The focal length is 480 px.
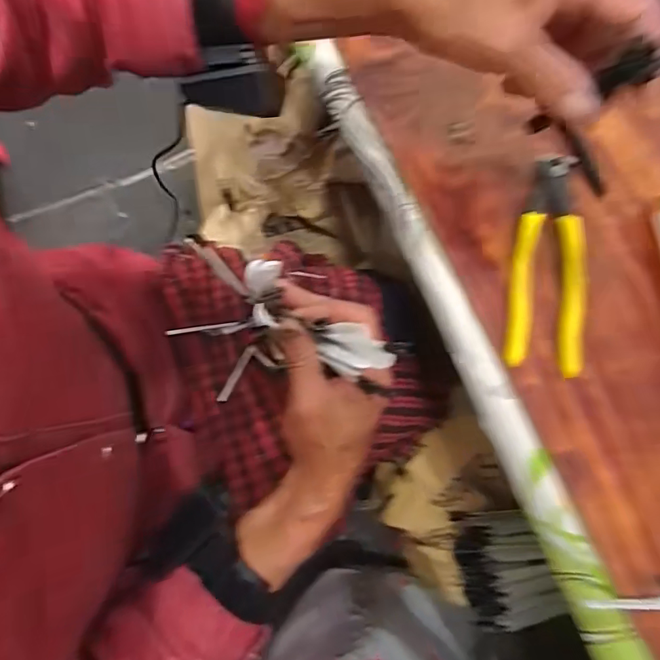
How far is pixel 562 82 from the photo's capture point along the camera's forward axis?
24.1 centimetres

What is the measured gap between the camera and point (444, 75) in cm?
39.3

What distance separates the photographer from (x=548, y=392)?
32.6 centimetres

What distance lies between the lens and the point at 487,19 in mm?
224

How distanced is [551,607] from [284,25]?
2.085ft

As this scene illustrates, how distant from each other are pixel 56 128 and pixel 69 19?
103.0 centimetres

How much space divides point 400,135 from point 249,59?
0.465 ft

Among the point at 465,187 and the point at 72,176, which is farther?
the point at 72,176

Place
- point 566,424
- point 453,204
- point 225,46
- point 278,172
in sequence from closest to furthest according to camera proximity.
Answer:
point 225,46, point 566,424, point 453,204, point 278,172

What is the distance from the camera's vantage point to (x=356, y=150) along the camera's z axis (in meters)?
0.402

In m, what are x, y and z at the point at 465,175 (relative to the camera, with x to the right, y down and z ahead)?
(0.107, -0.123, 0.368)

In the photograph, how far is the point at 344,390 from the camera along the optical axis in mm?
317

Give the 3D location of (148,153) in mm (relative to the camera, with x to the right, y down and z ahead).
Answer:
(-446, -439, 1161)

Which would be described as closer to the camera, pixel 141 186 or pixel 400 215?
pixel 400 215

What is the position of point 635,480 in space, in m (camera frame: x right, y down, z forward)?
(0.198, 0.097, 0.311)

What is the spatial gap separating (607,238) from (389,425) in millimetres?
318

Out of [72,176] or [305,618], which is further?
[72,176]

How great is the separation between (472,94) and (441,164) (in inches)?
2.97

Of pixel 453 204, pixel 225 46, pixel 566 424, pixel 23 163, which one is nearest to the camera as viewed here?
pixel 225 46

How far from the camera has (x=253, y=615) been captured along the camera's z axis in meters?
0.329

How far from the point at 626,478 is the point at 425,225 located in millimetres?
222

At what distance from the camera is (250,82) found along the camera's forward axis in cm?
29.6

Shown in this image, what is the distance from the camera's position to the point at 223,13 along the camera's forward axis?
0.913ft
